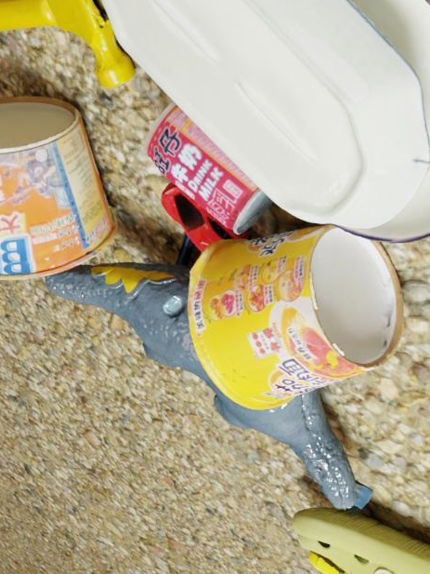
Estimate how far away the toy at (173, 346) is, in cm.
76.1
